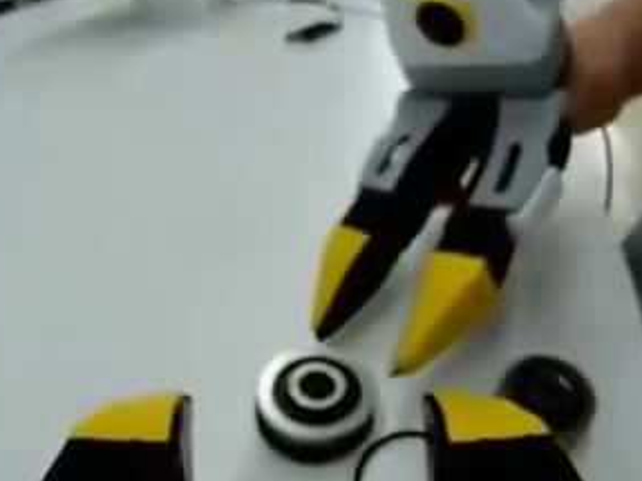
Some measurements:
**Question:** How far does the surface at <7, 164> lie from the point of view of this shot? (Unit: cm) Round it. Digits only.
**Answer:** 31

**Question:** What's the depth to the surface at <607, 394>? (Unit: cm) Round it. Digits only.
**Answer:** 18

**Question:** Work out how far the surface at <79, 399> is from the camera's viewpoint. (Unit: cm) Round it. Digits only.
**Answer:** 17

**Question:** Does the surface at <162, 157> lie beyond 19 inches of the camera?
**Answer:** no

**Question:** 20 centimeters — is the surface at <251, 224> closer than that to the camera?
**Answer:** no

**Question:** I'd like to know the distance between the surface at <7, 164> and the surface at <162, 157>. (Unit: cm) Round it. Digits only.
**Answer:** 13

